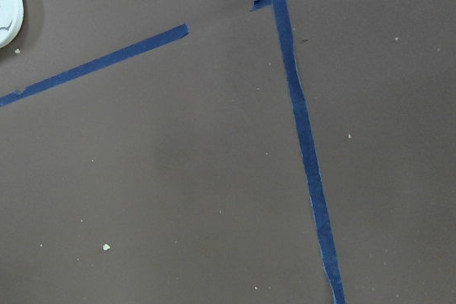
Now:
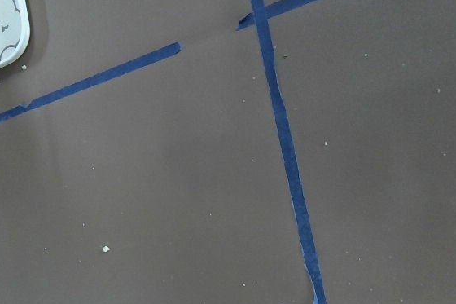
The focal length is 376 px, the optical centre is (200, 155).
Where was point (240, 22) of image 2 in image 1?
[255, 2]
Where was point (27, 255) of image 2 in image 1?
[21, 252]
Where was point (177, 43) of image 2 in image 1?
[184, 25]
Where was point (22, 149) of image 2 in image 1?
[15, 139]
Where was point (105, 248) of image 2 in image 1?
[105, 247]
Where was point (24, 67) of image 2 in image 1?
[17, 51]
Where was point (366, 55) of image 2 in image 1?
[396, 39]
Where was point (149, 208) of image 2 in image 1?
[153, 204]
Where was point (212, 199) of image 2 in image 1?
[221, 195]
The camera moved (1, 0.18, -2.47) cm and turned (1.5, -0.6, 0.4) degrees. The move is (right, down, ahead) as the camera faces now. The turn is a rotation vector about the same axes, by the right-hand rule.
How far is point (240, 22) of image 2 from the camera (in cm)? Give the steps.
In image 1: (255, 2)
Lens distortion: small
Corrected for the turn = (255, 2) rotated by (-1.5, 0.6, -0.4) degrees = (257, 13)
Shift in x = 257 − 240 = 17 px
Pixels from centre = 257 − 200 = 57 px
Depth = (focal length × move right − pixels from centre × move ahead) ÷ shift = (376 × 1 − 57 × (-2.47)) ÷ 17 = (376 − (-140.79)) ÷ 17 = 516.79 ÷ 17 = 30.4 cm
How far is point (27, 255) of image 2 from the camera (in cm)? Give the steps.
In image 1: (21, 252)
Lens distortion: small
Corrected for the turn = (21, 252) rotated by (-1.5, 0.6, -0.4) degrees = (25, 263)
Shift in y = 263 − 255 = 8 px, too small to triangulate
Depth by eye ≈ 40.7 cm
